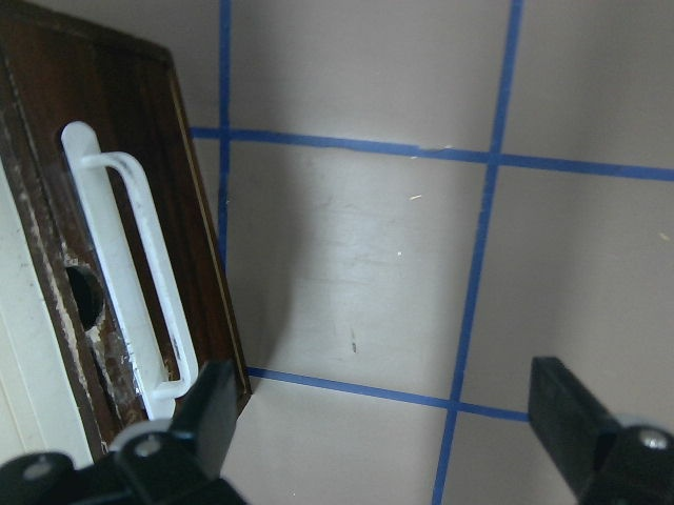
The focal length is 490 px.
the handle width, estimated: 3.9 cm
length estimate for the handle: 16.0 cm
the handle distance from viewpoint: 29.0 cm
